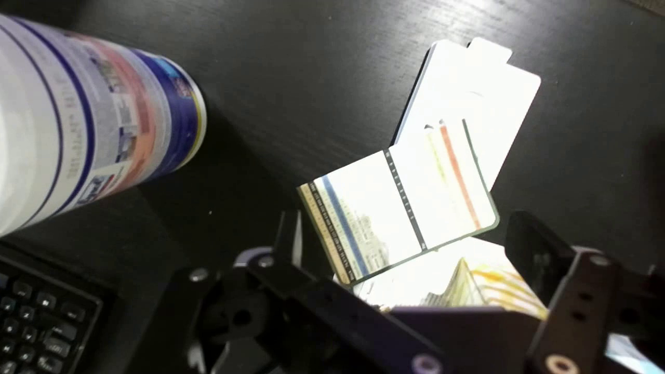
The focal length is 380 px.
What's the striped booklet at <399, 213>'s width (centimetres)? Roughly is fine. Digits only. Answer: 10
From this vantage point, how far off is the jar at <103, 119> (centimetres)? Roughly is fine. Digits only. Answer: 20
How long is the striped booklet at <399, 213>, as best you can tell (centimetres)? Roughly is fine. Digits only. Answer: 15
Find the real distance, not the image one, between the striped booklet at <399, 213> and the jar at <103, 119>. Measure in centimetres. Roughly is fine. Digits only. Answer: 23
The striped booklet at <399, 213> is how far from the camera (centimetres)? Roughly is fine. Digits only. Answer: 34
